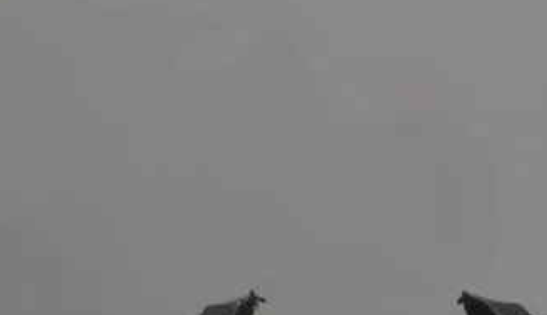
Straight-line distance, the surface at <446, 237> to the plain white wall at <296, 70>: 10.2 inches.
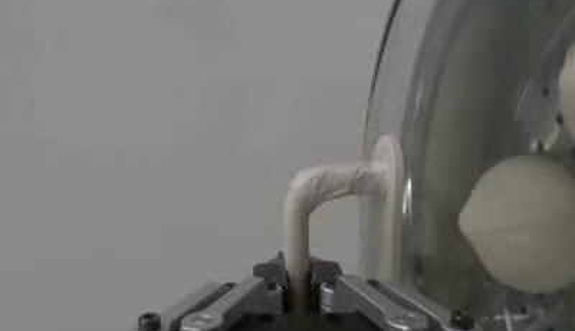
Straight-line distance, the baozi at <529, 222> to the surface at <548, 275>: 1.3 inches.
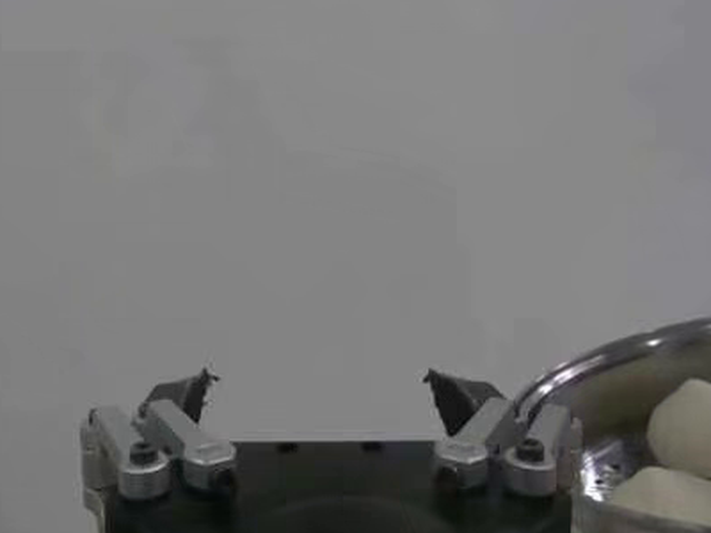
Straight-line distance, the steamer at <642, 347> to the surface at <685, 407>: 2.2 inches.
